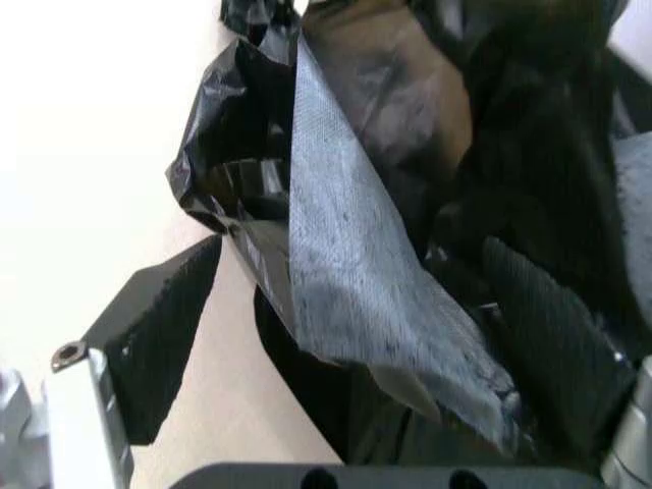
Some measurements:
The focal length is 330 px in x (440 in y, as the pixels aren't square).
So is the surface at x=102, y=152 further from the camera than 22 cm, would you say? Write 1 for yes and 0 for no. 1
What's the camera depth reading for the surface at x=69, y=154, in cm? Digits only. 26.9
How far from the camera would you say the surface at x=49, y=207 is, in cm? Digits only. 26.1
